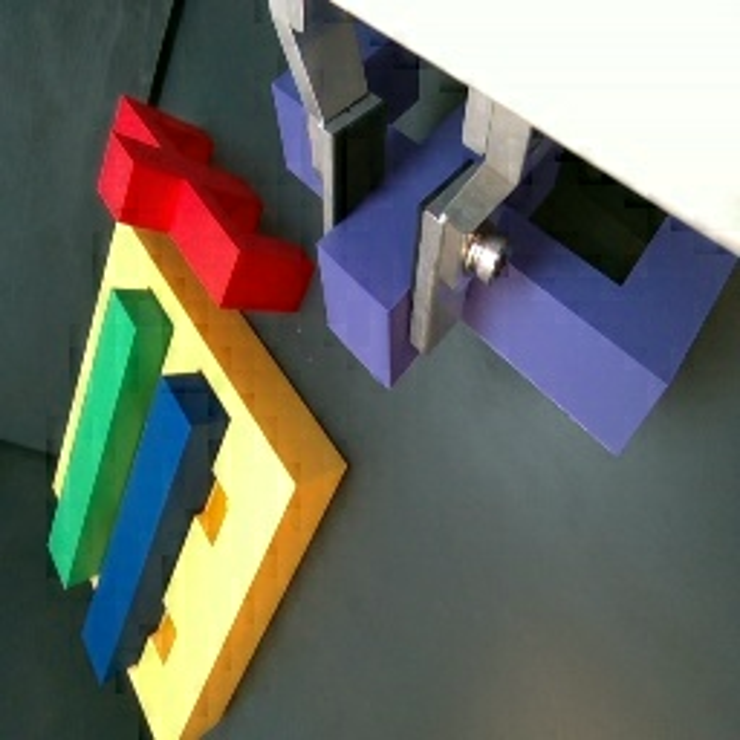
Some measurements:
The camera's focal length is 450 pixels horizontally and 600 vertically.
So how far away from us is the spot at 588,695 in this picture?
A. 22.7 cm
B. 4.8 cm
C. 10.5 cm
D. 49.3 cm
A
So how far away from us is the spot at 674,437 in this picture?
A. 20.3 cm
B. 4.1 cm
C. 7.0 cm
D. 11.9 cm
A
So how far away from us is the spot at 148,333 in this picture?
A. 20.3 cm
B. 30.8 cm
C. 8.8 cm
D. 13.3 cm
B
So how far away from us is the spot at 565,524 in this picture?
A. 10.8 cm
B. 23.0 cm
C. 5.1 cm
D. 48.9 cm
B
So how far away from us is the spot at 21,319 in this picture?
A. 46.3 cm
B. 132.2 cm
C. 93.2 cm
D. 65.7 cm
A
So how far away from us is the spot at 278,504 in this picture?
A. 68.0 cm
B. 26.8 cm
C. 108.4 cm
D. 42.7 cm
B
